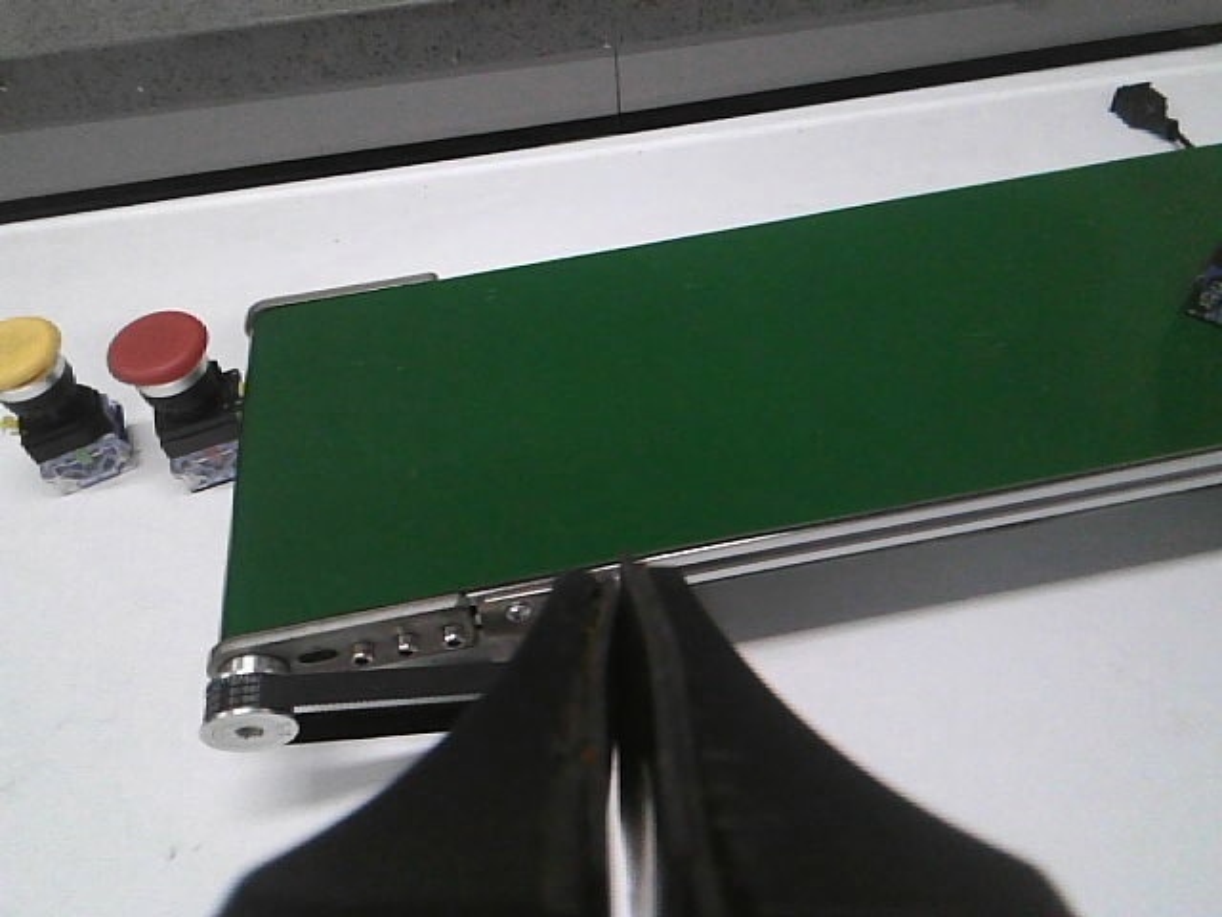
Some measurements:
width of the red button at column 159, row 348 in scene	3.7 centimetres
Euclidean distance the green conveyor belt at column 493, row 428 to the yellow button at column 27, row 339	19.7 centimetres
